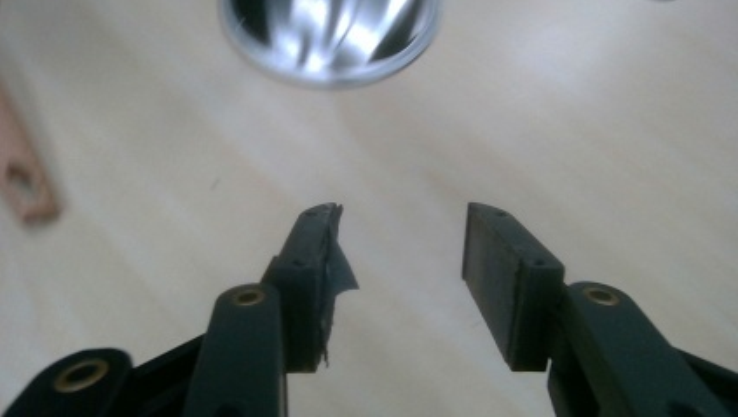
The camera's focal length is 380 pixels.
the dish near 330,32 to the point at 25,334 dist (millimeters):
230
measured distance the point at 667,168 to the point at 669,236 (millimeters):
44
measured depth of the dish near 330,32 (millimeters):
241
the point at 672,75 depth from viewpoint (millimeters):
254
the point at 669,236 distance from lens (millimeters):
216
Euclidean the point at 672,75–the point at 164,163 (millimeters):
328
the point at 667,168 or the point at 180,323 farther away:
point at 667,168
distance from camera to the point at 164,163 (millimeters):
210
